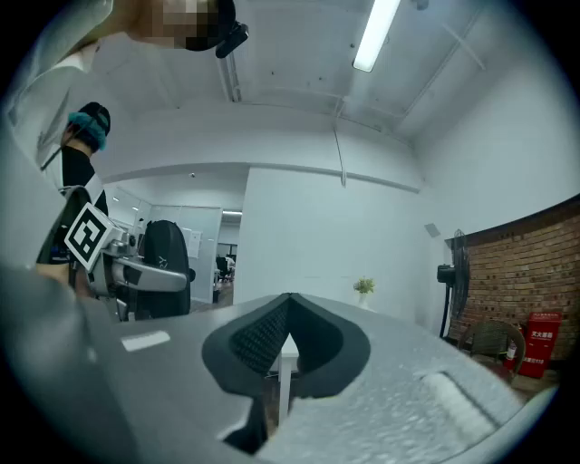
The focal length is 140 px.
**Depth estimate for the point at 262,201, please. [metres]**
1.28 meters or so.

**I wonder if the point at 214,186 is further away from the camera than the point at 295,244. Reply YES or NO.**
YES.

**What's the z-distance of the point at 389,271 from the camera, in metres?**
The camera is 1.21 meters from the point at 389,271.

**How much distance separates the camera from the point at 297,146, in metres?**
Looks like 1.40 meters.

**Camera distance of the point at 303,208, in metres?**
I'd say 1.29 meters.

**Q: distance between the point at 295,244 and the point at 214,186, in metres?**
I'd say 2.88 meters.

